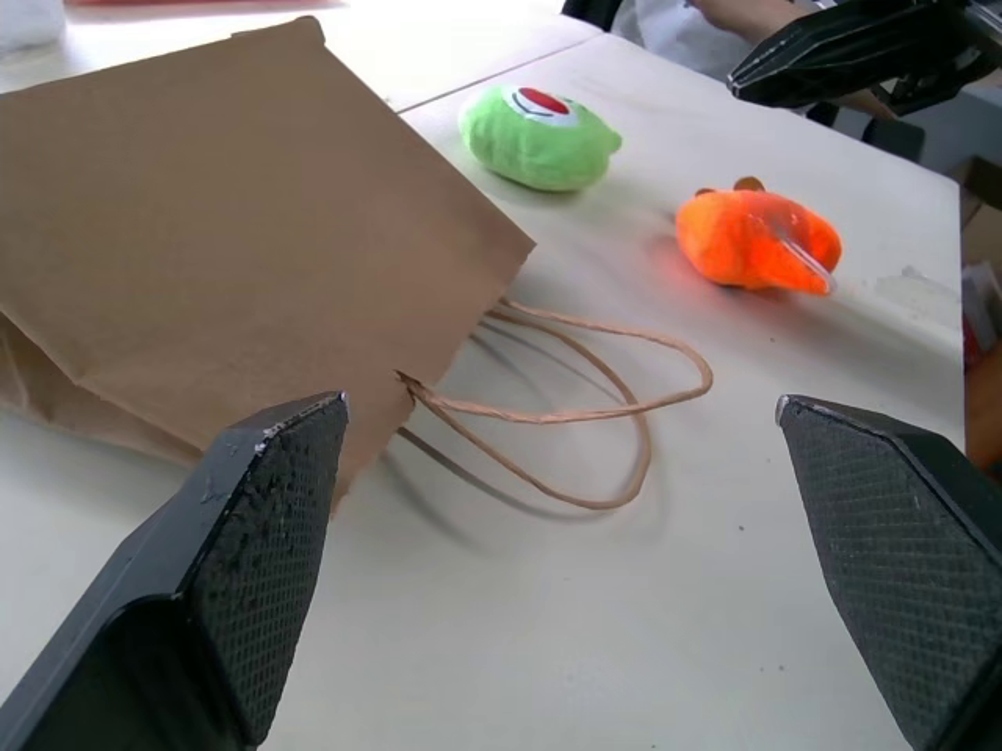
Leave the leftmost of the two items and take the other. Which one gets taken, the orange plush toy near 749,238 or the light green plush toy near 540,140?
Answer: the orange plush toy
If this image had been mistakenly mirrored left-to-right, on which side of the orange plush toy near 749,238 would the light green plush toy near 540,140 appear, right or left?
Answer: right
